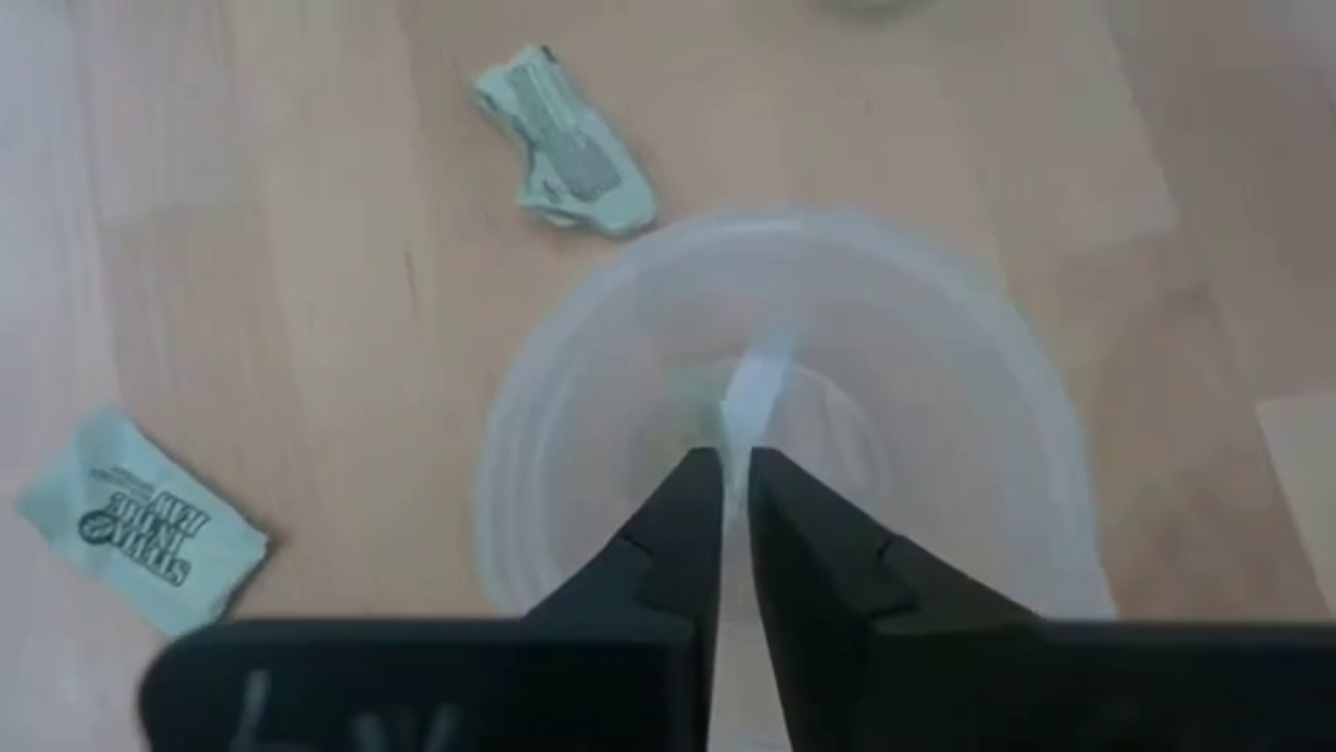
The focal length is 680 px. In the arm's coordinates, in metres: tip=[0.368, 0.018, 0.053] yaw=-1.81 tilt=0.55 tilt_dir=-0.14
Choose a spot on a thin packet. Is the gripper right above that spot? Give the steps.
Thin packet: at (756, 393)
Spot straight below the gripper: (727, 495)
Error right in the picture ≈ 0.005 m
Error up in the picture ≈ 0.020 m
Picture right, in the arm's axes = (cos(yaw), sin(yaw)) = (cos(-1.81), sin(-1.81)) = (-0.237, -0.972)
Picture up, in the arm's axes = (-sin(yaw), cos(yaw)) = (0.972, -0.237)
Move = error right × picture right + error up × picture up = 0.005 × (-0.237, -0.972) + 0.020 × (0.972, -0.237) = (0.018, -0.010) m
Goal = tip + move = (0.368, 0.018) + (0.018, -0.010) = (0.386, 0.008) m
Distance to move = √(0.018² + (-0.010)²) = 0.021 m
Lined up (within 0.02 m)? 0.021 ≥ 0.02, so no
